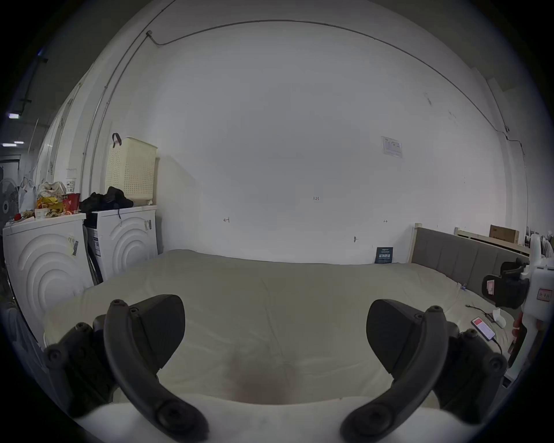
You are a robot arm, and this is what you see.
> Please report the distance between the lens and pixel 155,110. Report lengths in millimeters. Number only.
1069
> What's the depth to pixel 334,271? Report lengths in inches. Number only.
37.9
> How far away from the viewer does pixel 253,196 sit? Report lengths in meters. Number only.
1.149
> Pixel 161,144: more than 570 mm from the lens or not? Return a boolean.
True
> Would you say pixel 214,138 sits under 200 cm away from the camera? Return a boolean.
True
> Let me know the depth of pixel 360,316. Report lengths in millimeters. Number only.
507
